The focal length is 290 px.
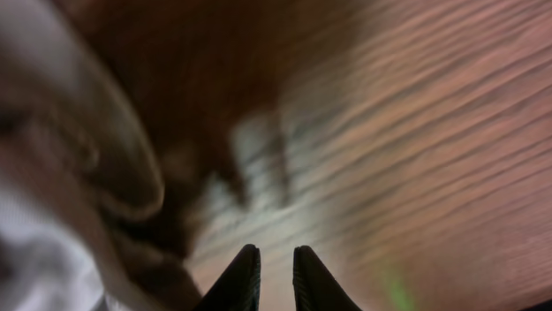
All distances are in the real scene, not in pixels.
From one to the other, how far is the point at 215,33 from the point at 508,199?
141 mm

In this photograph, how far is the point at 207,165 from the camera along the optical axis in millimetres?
93

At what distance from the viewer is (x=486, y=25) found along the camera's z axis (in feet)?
0.27

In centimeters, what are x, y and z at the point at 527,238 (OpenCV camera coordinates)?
(13.1, 4.3, 14.8)

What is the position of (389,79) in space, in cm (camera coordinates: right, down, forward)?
(3.4, -2.3, 8.7)

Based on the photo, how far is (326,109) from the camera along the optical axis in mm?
89

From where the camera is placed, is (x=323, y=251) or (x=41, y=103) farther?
(x=323, y=251)

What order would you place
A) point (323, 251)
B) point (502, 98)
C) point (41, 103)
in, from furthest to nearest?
point (323, 251) → point (502, 98) → point (41, 103)

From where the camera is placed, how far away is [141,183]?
93 millimetres

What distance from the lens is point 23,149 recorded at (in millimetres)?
82

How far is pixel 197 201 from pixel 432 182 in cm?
9.1

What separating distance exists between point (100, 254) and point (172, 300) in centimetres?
3.7

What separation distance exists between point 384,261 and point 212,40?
0.406ft

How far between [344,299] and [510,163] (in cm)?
10.2

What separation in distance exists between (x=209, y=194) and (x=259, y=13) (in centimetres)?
6.0

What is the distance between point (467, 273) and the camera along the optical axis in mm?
158

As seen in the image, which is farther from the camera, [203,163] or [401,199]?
[401,199]

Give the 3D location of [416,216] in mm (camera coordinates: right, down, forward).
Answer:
(61, 27, 123)

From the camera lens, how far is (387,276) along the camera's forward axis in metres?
0.15

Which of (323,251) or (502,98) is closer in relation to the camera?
(502,98)

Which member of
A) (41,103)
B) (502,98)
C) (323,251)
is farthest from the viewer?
(323,251)

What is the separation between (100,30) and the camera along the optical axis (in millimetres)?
68

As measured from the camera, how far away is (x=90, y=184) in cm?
9.2
